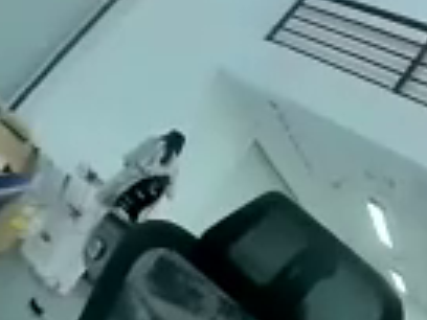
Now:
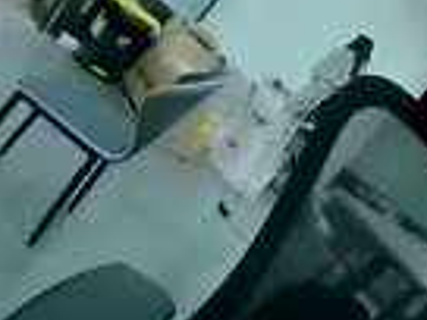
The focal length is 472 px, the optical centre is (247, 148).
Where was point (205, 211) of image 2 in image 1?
[17, 310]
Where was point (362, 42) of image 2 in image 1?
[174, 136]
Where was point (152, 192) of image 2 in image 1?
out of view
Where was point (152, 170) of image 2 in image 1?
out of view
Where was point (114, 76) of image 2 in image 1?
out of view
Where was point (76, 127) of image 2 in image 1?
out of view
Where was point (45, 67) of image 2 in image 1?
out of view
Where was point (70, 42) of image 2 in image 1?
out of view
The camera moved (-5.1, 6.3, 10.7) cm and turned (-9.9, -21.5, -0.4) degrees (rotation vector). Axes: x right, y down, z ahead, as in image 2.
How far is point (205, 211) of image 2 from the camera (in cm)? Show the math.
Same point in image 1: (17, 310)
Lens distortion: too large to triangulate
Depth by eye ≈ 269.9 cm
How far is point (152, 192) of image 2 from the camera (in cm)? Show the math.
Same point in image 1: out of view, so can't triangulate
Depth by eye ≈ 240.1 cm
